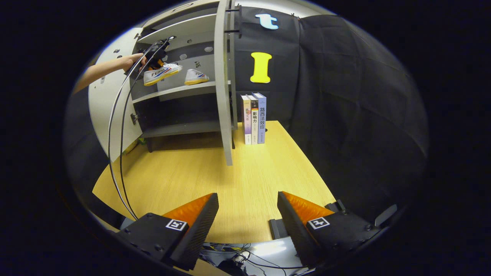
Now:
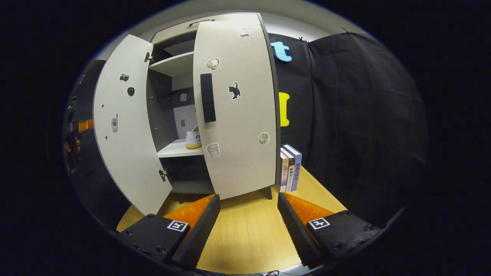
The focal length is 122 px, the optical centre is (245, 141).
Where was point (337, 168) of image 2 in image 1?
[321, 134]
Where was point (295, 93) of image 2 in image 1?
[278, 54]
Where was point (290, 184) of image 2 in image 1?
[255, 132]
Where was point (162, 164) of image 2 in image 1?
[135, 108]
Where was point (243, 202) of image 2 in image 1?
[204, 149]
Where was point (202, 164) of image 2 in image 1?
[176, 115]
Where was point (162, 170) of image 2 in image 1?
[134, 114]
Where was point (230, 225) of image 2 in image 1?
[183, 170]
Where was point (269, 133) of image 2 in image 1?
hidden
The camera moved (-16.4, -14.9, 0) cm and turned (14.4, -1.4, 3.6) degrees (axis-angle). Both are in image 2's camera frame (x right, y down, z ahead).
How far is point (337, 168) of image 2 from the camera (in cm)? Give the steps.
Match in image 1: (321, 134)
Lens distortion: too large to triangulate
Depth by eye ≈ 74.8 cm
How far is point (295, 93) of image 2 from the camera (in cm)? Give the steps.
Match in image 1: (278, 54)
Lens distortion: too large to triangulate
Depth by eye ≈ 86.5 cm
